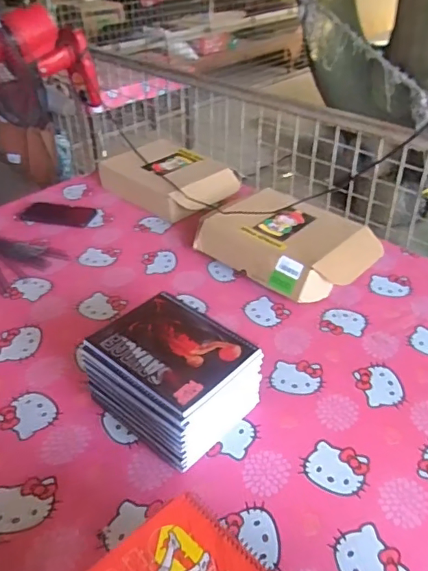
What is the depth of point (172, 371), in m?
0.65
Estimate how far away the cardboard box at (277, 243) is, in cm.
102.4
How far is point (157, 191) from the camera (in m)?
1.20
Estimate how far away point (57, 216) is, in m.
1.18
